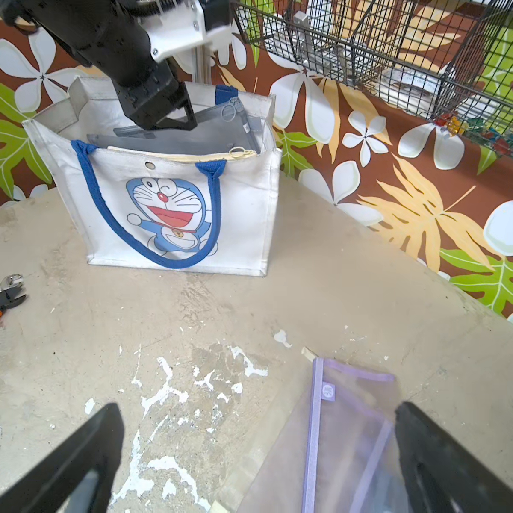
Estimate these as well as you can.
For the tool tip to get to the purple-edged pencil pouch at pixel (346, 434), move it one hundred thirteen millimetres right, two hundred seventy-five millimetres down and one hundred seventy-seven millimetres forward.
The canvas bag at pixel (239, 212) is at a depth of four hundred twenty-five millimetres.
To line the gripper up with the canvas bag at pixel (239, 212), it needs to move thirty-one millimetres left.
